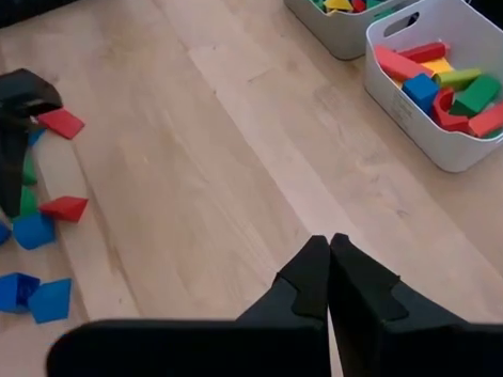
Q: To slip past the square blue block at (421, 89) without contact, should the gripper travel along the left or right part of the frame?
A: Left.
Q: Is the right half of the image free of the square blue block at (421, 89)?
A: No.
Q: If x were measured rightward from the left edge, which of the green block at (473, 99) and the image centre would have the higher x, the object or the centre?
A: The object.
